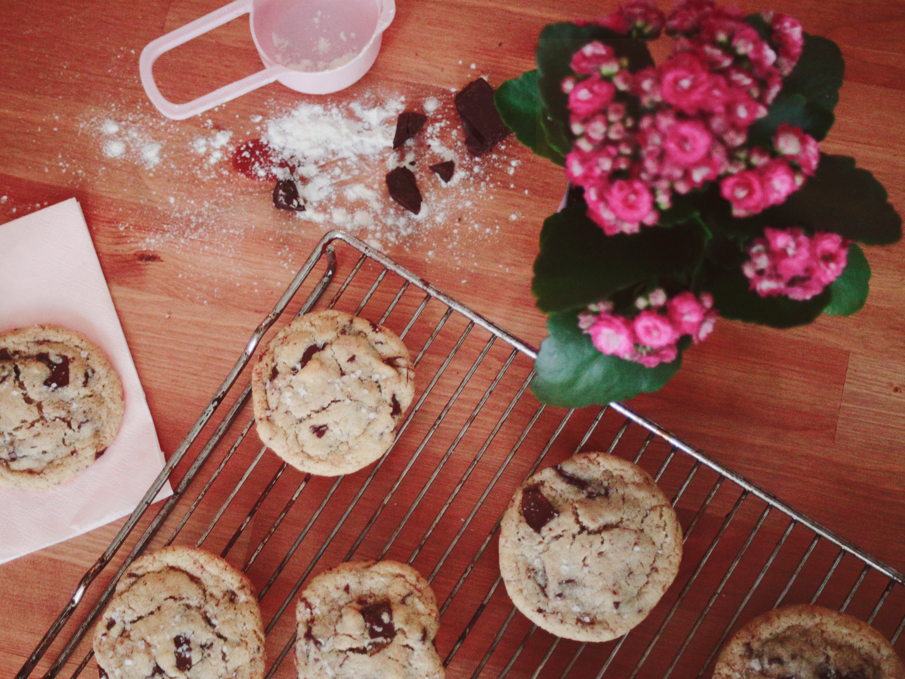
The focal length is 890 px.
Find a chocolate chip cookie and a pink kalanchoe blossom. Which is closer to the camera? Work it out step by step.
Chocolate chip cookie: pixel (588, 546), depth ≈ 44.7 cm
Pink kalanchoe blossom: pixel (794, 262), depth ≈ 30.8 cm
Comparison: 30.8 < 44.7
Closer: pink kalanchoe blossom
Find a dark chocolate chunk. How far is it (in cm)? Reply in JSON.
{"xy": [480, 117], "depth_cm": 49.4}
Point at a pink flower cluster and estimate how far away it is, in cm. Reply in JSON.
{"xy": [649, 326], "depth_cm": 31.9}
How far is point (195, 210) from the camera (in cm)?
51.5
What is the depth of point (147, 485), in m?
0.50
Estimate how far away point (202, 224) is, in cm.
51.5
